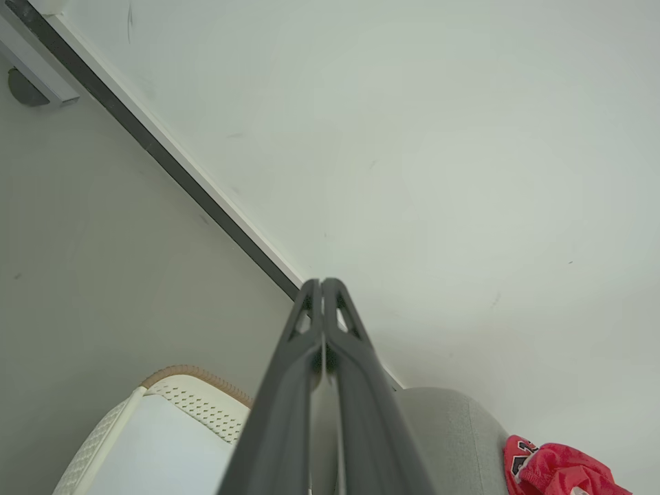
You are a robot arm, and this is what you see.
Q1. What's the range from the camera to the surface at <306, 152>? [cm] Round it. Reply in plain English.
A1. Its depth is about 68 centimeters.

Q2. What's the range from the camera to the surface at <181, 223>? [cm] Round it. Reply in plain English.
A2. Its depth is about 71 centimeters.

Q3. What's the range from the camera to the surface at <605, 203>? [cm] Round it. Reply in plain English.
A3. Its depth is about 64 centimeters.

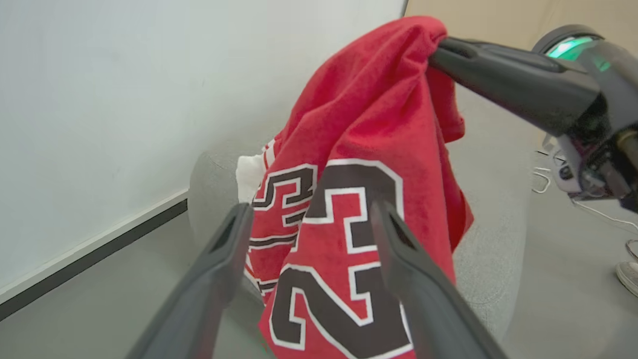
Q4. What's the range from the camera to the surface at <560, 129>? [cm] Round it. Reply in plain English.
A4. Its depth is about 14 centimeters.

Q5. What's the range from the camera to the surface at <20, 118>? [cm] Round it. Reply in plain English.
A5. Its depth is about 45 centimeters.

Q6. What's the range from the camera to the surface at <230, 39>? [cm] Round it. Reply in plain English.
A6. Its depth is about 74 centimeters.

